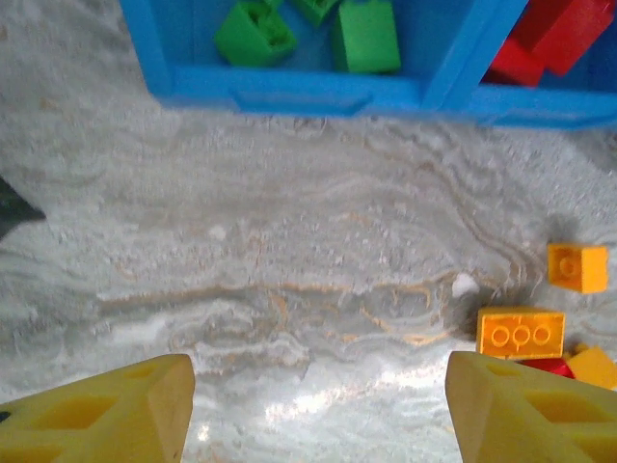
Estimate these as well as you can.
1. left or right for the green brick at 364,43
Right.
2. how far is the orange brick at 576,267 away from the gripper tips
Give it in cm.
24.7 cm.
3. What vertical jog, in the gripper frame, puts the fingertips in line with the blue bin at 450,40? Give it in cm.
7.7 cm up.
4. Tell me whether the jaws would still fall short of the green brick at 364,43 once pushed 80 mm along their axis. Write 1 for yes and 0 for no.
1
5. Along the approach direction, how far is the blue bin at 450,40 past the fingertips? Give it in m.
0.126 m.
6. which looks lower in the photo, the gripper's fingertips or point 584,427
Point 584,427.
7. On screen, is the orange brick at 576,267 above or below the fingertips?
Above.
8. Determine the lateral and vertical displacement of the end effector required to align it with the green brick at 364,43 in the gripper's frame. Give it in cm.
2.7 cm to the right / 7.6 cm up.
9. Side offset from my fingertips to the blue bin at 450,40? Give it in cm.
6.1 cm to the right.
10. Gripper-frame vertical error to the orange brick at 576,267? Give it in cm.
6.3 cm down.
